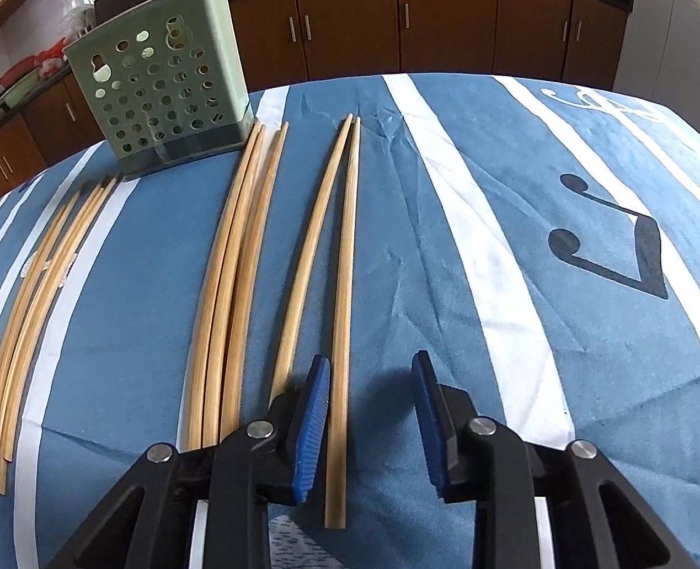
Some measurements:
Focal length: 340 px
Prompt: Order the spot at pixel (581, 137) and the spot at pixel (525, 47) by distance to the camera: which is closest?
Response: the spot at pixel (581, 137)

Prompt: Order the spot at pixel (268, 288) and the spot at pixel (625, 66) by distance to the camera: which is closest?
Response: the spot at pixel (268, 288)

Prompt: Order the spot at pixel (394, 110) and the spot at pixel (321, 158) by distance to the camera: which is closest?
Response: the spot at pixel (321, 158)

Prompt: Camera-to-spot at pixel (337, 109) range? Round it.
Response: 28 centimeters

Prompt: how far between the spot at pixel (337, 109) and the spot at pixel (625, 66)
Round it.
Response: 181 centimeters

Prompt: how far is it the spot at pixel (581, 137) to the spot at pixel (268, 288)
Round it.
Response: 29 centimeters

